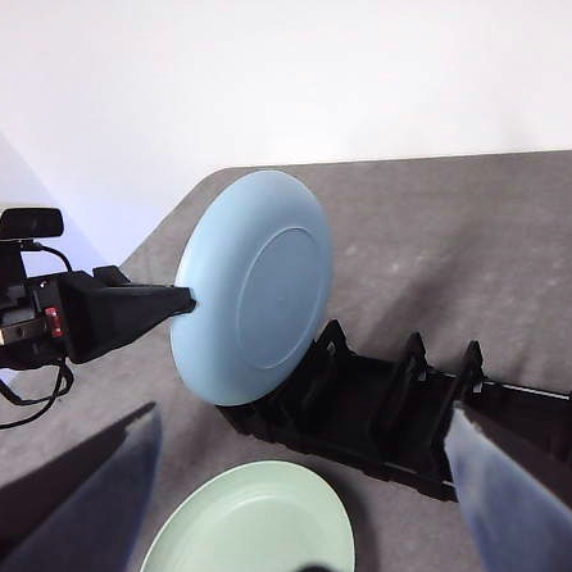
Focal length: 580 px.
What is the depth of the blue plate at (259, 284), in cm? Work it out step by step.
Actual size ≈ 18.8 cm
Opposite edges: (222, 406), (280, 172)
Size in pixels = √((280 - 222)² + (406 - 172)²) = 241 px
Depth = focal length × actual size / size in pixels = 580 × 18.8 / 241 = 45.2 cm
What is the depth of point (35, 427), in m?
0.758
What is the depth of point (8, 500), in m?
0.085
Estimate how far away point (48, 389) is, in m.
0.810
